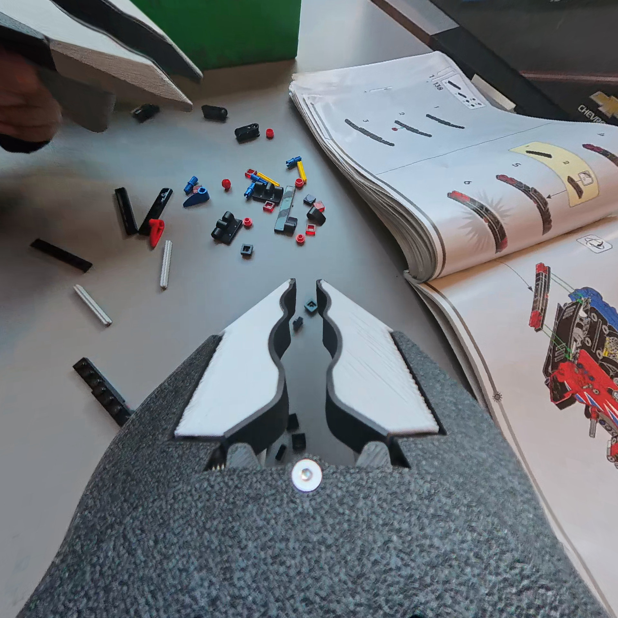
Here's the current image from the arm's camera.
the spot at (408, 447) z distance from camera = 6.0 centimetres
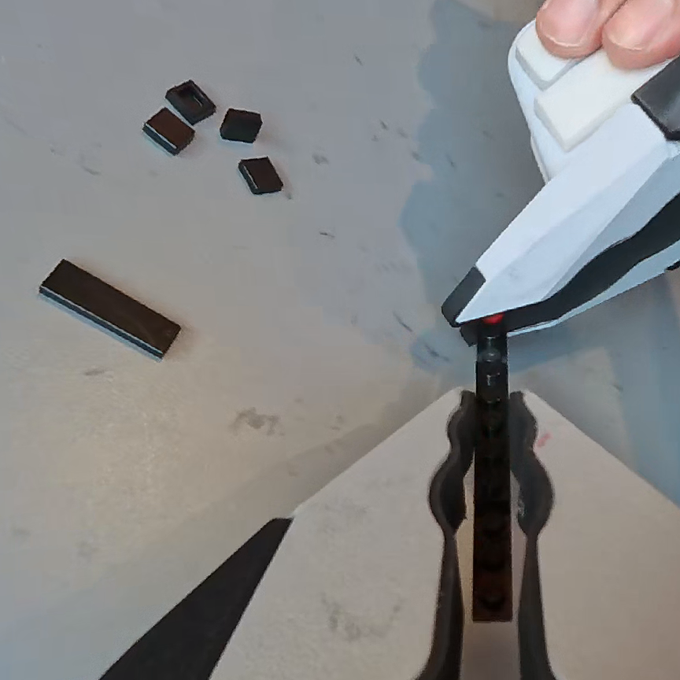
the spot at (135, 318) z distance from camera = 14.7 centimetres
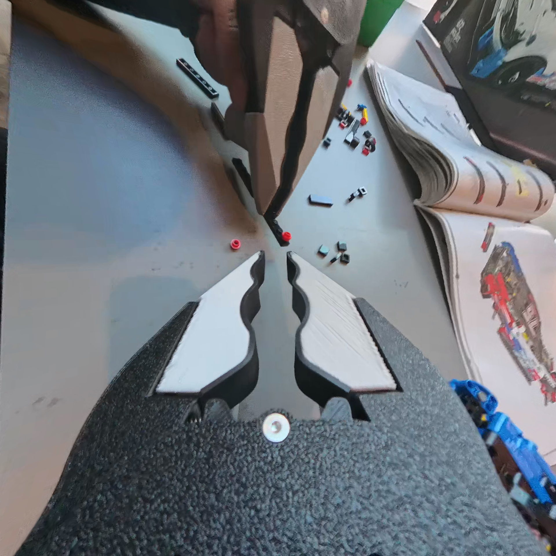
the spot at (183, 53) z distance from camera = 22.6 centimetres
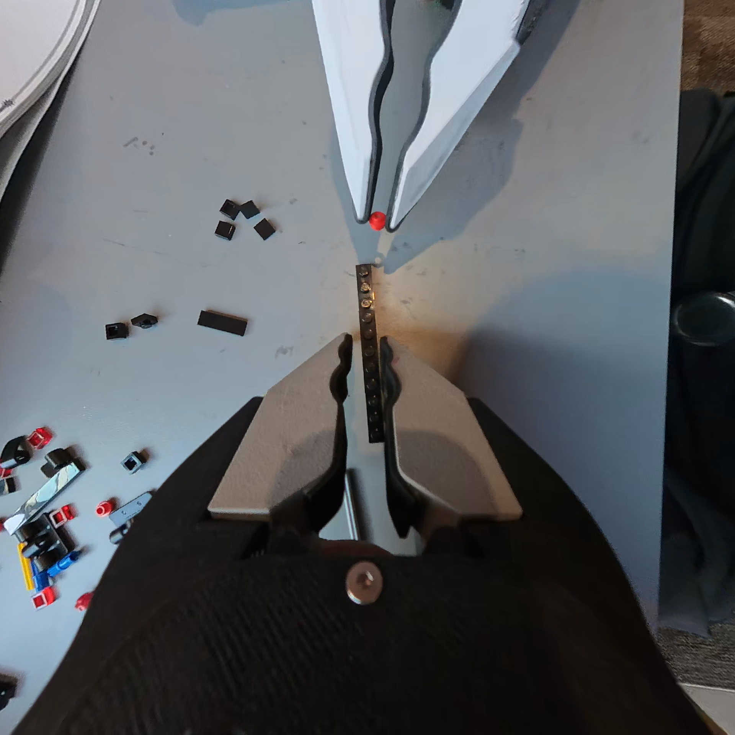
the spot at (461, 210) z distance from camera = 15.7 centimetres
